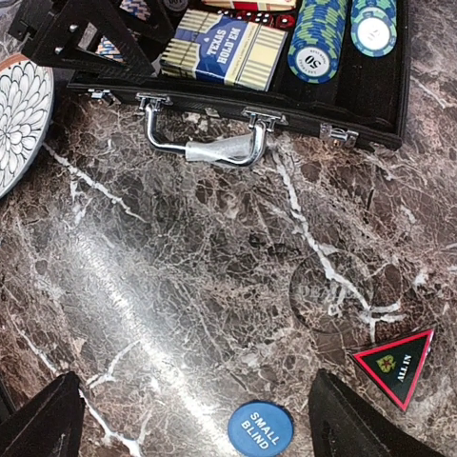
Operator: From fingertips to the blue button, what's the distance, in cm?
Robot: 15.5 cm
